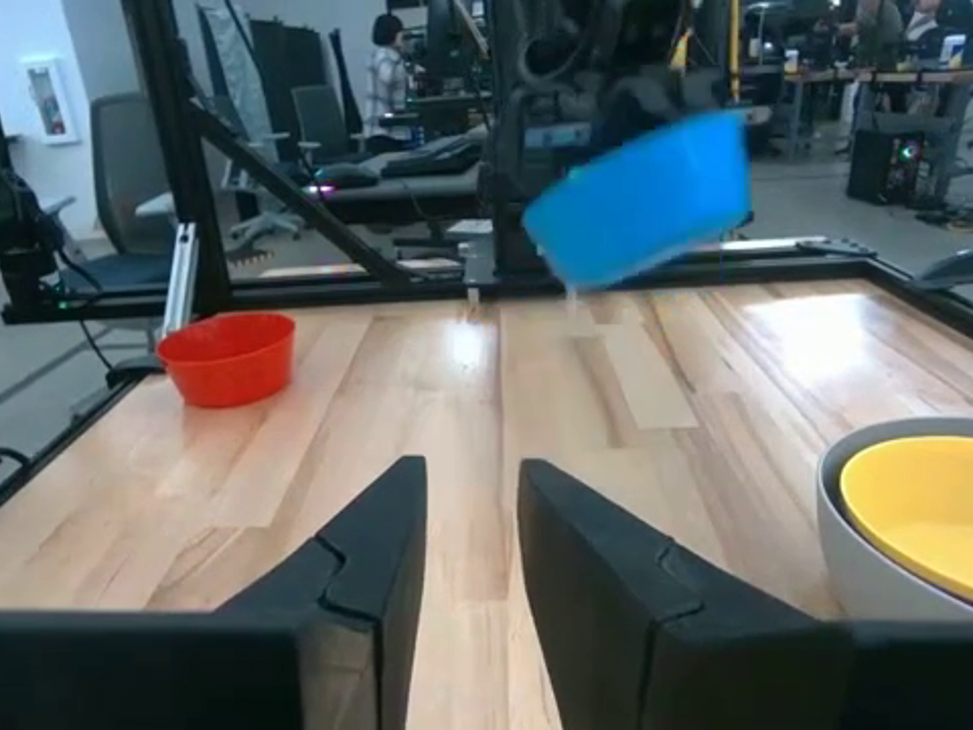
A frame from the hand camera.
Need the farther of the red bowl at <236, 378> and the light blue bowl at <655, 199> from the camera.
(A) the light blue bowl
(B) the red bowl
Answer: (B)
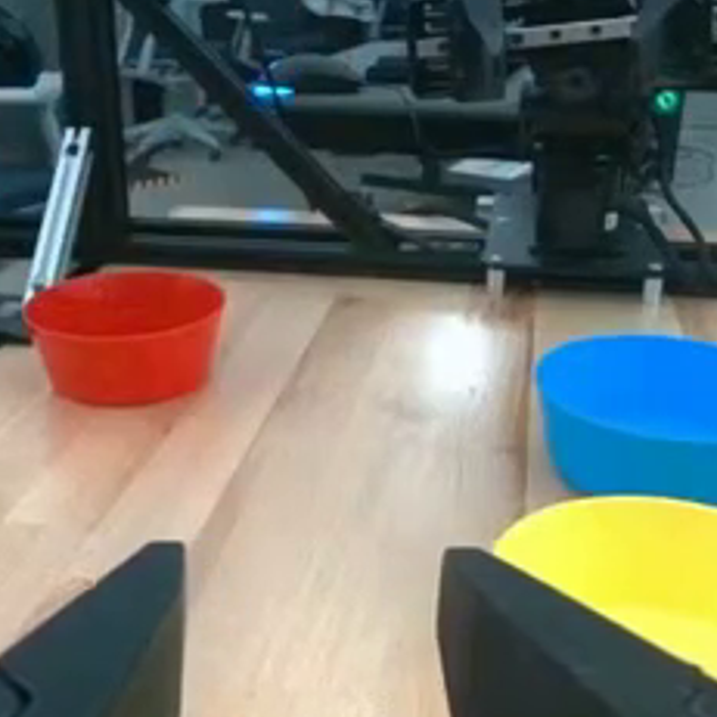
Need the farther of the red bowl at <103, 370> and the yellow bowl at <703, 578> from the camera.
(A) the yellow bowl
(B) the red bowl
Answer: (B)
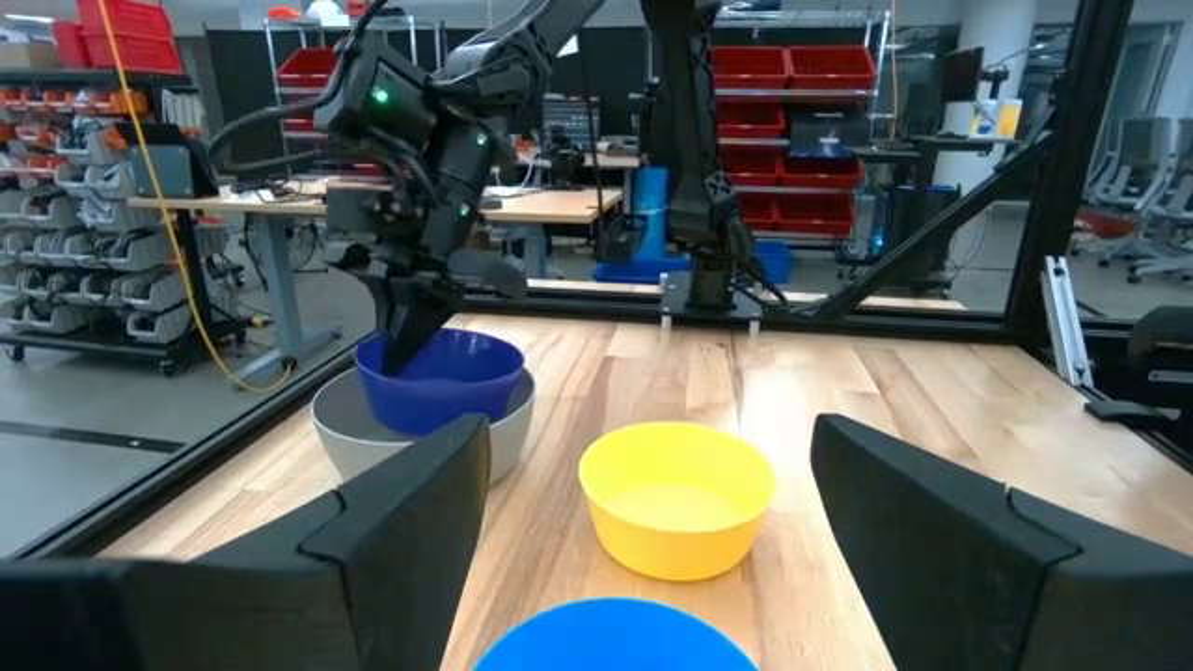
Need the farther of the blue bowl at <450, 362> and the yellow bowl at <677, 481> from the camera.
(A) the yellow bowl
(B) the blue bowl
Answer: (B)
